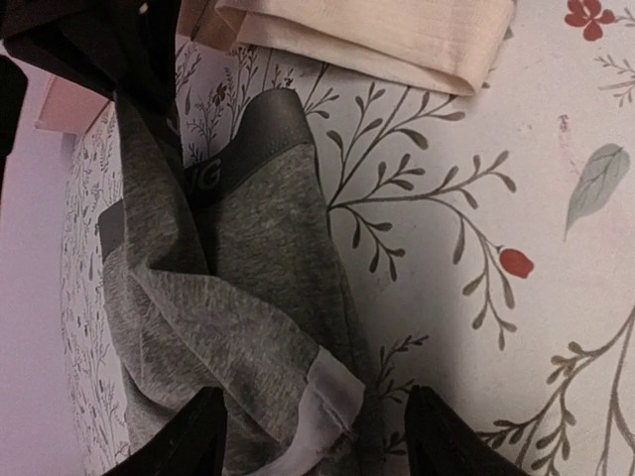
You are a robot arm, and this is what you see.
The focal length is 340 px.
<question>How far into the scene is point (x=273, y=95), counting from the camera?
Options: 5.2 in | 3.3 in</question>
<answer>5.2 in</answer>
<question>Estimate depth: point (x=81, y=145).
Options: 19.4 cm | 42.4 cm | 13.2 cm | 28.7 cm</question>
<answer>42.4 cm</answer>
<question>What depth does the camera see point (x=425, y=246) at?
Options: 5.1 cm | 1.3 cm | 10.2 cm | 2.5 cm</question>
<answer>10.2 cm</answer>
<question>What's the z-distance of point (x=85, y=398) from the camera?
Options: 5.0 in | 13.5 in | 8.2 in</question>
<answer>13.5 in</answer>
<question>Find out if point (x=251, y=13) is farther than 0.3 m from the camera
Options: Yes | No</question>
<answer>No</answer>
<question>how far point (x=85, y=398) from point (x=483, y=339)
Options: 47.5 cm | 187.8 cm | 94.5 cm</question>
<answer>47.5 cm</answer>
